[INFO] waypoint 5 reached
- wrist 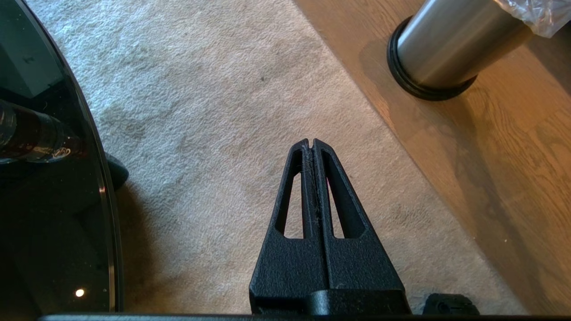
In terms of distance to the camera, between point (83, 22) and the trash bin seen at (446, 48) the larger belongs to point (83, 22).
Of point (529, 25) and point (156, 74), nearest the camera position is point (529, 25).
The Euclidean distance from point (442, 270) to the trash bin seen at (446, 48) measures 47 cm.
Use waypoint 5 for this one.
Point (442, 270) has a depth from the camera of 65 cm.
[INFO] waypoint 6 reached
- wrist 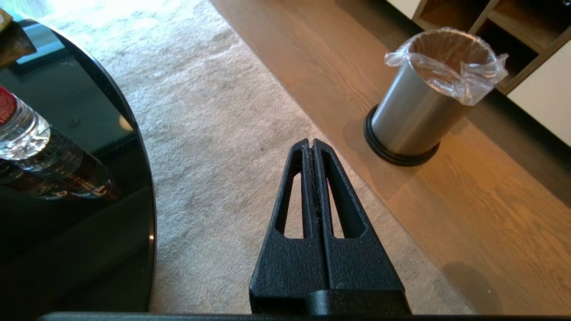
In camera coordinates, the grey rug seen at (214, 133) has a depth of 88 cm.
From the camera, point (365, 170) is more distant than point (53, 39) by 40 cm.
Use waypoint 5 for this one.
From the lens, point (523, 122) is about 71 cm away.
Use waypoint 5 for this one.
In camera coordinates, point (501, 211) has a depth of 67 cm.
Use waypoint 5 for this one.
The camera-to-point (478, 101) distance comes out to 71 cm.
